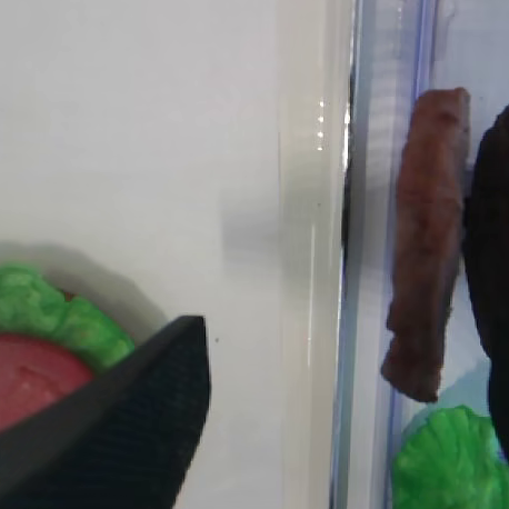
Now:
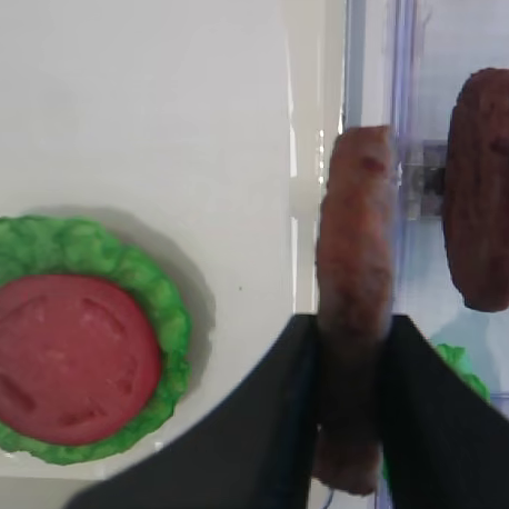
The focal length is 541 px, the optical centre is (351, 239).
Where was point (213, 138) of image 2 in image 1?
[183, 160]
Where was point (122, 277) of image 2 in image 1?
[69, 336]
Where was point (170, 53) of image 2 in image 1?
[126, 54]
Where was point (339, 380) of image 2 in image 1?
moved
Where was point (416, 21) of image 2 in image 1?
[437, 18]
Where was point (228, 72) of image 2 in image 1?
[201, 79]
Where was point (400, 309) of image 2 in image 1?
hidden
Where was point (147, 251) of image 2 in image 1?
[101, 297]
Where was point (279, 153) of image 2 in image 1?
[266, 179]
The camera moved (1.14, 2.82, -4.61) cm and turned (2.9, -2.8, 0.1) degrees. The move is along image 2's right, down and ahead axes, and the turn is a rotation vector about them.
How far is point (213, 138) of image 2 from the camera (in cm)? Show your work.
Same point in image 1: (183, 160)
Lens distortion: small
Corrected for the turn = (183, 160) rotated by (-2.9, 2.8, -0.1) degrees = (212, 189)
Parallax in y = 189 - 138 = 51 px
Pixels from centre = 189 - 239 = -50 px
Depth = (focal length · move down - pixels from centre · move ahead) / parallax = (541 · 2.82 - (-50) · (-4.61)) / 51 = (1525.62 - 230.5) / 51 = 1295.12 / 51 = 25.4 cm
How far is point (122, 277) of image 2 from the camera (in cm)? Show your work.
Same point in image 1: (69, 336)
Lens distortion: small
Corrected for the turn = (69, 336) rotated by (-2.9, 2.8, -0.1) degrees = (99, 362)
Parallax in y = 362 - 277 = 85 px
Pixels from centre = 362 - 239 = 123 px
Depth = (focal length · move down - pixels from centre · move ahead) / parallax = (541 · 2.82 - 123 · (-4.61)) / 85 = (1525.62 - (-567.03)) / 85 = 2092.65 / 85 = 24.6 cm
